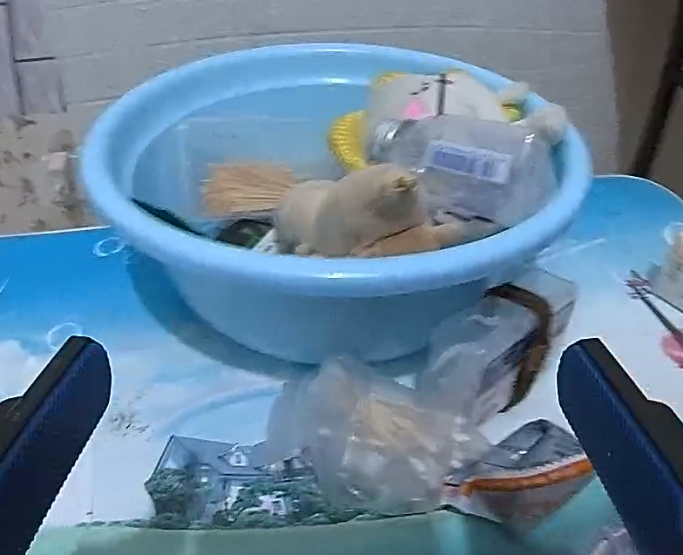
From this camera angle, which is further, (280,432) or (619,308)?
(619,308)

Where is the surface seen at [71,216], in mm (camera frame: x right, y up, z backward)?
(-477, 93, -855)

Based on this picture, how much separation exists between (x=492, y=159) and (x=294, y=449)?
0.483 feet

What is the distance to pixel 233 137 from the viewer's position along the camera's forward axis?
343mm

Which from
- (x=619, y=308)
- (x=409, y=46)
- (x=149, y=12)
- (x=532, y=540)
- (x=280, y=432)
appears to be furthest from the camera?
(x=409, y=46)

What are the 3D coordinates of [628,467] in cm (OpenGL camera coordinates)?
(4.9, -3.5, -7.9)

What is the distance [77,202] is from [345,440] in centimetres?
81.4

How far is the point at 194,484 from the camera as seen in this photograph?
208 mm

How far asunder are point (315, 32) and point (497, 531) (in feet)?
2.383

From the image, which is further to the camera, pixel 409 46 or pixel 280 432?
pixel 409 46

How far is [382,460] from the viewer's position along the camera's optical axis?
0.623ft

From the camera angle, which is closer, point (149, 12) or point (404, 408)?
point (404, 408)

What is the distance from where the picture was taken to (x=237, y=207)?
309mm

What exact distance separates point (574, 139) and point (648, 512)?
22.1 cm

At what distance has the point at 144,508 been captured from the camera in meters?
0.197

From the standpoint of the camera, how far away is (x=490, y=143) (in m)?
0.198

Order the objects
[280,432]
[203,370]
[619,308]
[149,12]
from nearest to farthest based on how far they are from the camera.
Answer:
[280,432], [203,370], [619,308], [149,12]

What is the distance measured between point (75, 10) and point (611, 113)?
3.302 feet

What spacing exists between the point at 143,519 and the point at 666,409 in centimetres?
19.2

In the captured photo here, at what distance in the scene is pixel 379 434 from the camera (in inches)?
7.55

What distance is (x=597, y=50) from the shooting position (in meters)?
0.857

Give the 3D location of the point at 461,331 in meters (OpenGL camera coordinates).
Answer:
(0.047, -0.022, -0.207)

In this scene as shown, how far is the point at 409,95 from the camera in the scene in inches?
10.65
